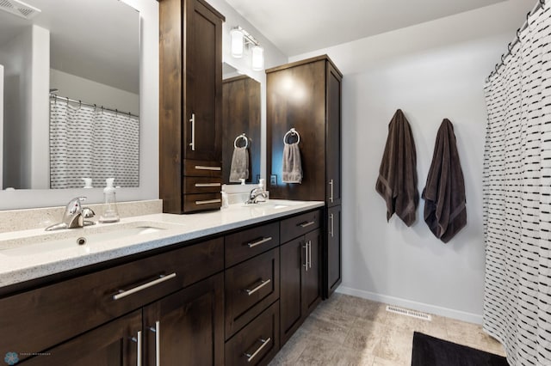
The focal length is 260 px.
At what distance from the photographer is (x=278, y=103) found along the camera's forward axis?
244cm

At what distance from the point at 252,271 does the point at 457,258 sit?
73.0 inches

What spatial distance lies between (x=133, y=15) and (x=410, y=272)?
280 centimetres

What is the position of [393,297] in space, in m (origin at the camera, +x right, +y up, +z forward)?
(1.10, -1.07, 2.38)

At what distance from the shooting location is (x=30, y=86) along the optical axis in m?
1.03

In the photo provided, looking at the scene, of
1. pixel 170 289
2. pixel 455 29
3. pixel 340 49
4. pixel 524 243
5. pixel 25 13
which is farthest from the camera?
pixel 340 49

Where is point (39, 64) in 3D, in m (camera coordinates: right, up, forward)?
(-0.98, 0.50, 1.07)

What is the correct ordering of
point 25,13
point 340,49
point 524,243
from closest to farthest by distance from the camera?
point 25,13 → point 524,243 → point 340,49

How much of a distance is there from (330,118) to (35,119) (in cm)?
194

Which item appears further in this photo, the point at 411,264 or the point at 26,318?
the point at 411,264

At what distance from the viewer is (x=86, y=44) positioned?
49.0 inches

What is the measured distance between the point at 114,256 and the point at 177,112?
0.94 m

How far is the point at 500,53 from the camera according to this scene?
6.61ft

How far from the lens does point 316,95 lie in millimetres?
2244

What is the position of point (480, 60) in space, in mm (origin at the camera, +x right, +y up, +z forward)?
(1652, 987, 2064)

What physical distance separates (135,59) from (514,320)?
2632mm

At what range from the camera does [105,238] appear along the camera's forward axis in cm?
108

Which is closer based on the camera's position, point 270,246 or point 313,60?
point 270,246

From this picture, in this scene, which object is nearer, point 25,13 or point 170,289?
point 170,289

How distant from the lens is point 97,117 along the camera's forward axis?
128 centimetres

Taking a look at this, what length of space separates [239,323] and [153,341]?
472mm

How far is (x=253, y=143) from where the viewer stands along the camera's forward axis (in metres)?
2.34

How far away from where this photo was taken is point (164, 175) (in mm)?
1495
